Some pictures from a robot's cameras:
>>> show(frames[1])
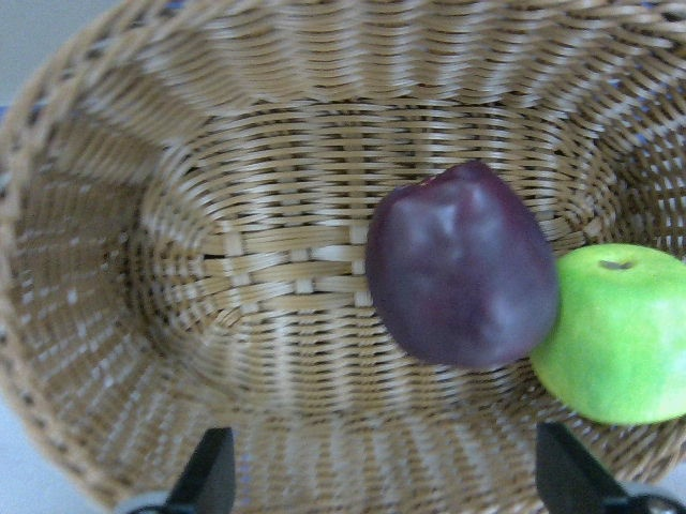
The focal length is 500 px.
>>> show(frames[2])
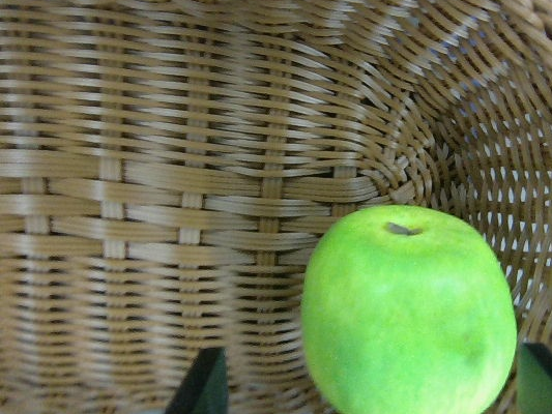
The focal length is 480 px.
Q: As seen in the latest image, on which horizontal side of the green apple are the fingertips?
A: left
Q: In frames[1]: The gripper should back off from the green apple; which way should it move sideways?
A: left
